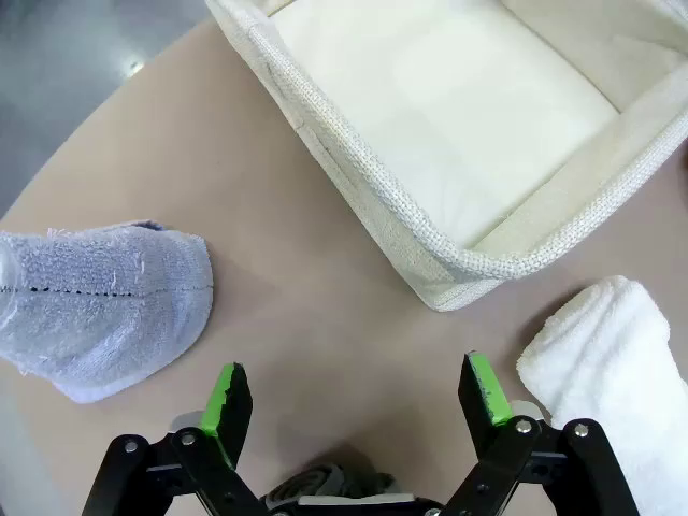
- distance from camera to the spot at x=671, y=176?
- 22.1 cm
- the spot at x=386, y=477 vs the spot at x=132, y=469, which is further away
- the spot at x=386, y=477
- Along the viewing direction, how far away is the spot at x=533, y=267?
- 10.0 cm
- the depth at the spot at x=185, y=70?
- 28.7 cm
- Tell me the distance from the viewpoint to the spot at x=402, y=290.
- 24.2 cm
